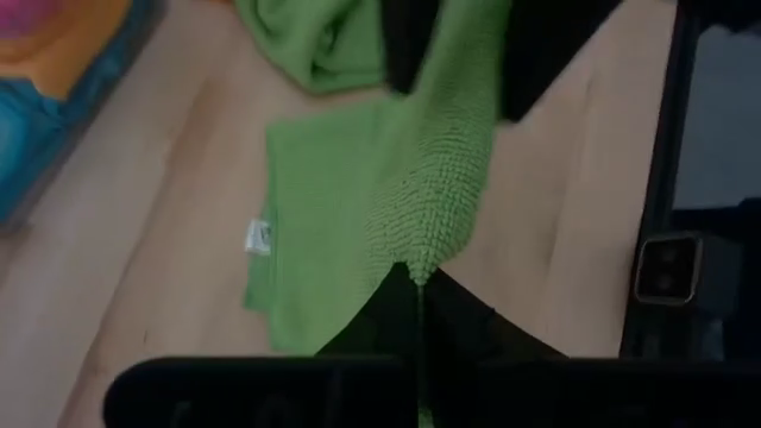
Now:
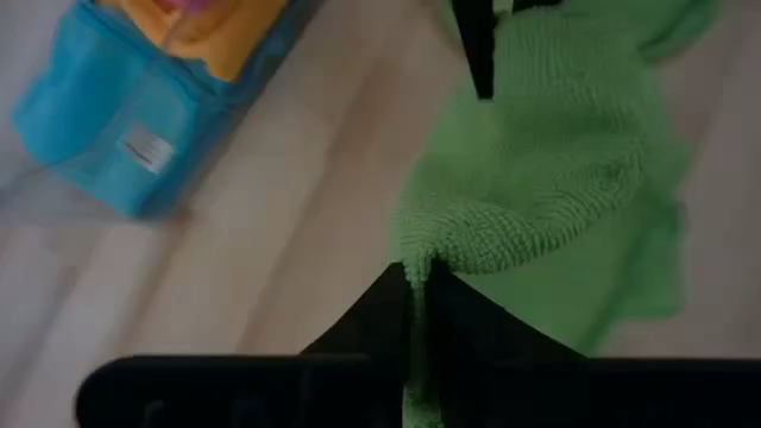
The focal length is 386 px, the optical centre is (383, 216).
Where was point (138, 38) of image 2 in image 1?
out of view
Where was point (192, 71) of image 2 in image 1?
[16, 90]
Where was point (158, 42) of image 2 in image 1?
out of view
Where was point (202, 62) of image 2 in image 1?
[28, 80]
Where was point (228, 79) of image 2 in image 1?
[59, 97]
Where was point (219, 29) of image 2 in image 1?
[43, 51]
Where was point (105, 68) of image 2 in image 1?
out of view
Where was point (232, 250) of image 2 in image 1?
[77, 257]
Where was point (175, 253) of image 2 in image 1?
[11, 270]
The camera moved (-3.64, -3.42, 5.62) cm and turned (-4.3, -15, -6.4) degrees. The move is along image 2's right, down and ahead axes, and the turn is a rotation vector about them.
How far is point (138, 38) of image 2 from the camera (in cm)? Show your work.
Same point in image 1: out of view, so can't triangulate
Estimated depth: about 23.5 cm
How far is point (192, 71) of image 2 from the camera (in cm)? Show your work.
Same point in image 1: (16, 90)
Lens distortion: small
Without the rotation = (16, 90) rotated by (4.3, 15, 6.4) degrees = (180, 53)
Parallax in y = 53 - 71 = -18 px
Pixels from centre = 53 - 216 = -163 px
Depth = (focal length * move down - pixels from centre * move ahead) / parallax = (386 * (-3.42) - (-163) * 5.62) / (-18) = (-1320.12 - (-916.06)) / (-18) = -404.06 / (-18) = 22.4 cm
